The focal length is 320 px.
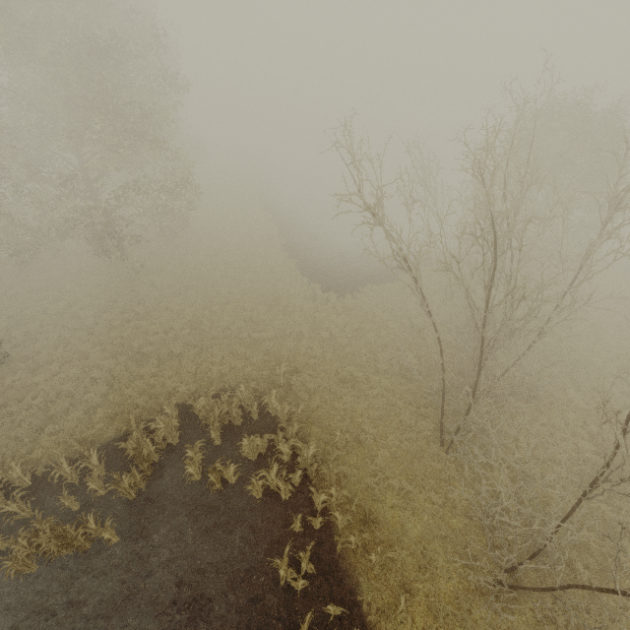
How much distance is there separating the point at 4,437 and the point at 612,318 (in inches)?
1296

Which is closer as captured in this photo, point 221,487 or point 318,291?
point 221,487

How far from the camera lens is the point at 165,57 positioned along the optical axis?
30.5 meters

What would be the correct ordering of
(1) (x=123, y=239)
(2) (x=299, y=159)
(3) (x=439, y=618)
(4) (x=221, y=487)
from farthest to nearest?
(2) (x=299, y=159) → (1) (x=123, y=239) → (4) (x=221, y=487) → (3) (x=439, y=618)

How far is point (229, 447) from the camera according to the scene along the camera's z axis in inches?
527

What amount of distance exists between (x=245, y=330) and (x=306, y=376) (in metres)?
5.10

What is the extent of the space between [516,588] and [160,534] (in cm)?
1116

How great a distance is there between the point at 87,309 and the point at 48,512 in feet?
40.0

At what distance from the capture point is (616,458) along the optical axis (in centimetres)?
1260

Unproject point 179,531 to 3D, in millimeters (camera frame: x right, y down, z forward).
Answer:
(-4730, 7551, 11008)

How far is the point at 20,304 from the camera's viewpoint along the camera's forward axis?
790 inches

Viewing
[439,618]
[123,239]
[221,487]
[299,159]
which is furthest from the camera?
[299,159]

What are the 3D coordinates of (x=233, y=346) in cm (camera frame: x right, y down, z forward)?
(-455, 174, 1764)

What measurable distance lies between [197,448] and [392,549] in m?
7.83

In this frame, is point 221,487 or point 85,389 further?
point 85,389

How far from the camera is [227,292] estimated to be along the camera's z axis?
72.3 feet

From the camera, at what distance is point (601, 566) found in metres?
10.0

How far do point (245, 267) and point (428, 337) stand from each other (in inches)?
565

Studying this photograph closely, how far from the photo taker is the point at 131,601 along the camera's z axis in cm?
956

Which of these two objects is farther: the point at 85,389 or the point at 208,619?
the point at 85,389

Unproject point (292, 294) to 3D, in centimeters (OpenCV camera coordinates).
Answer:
(-153, -140, 2181)

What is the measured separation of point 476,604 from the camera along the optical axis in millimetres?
9547
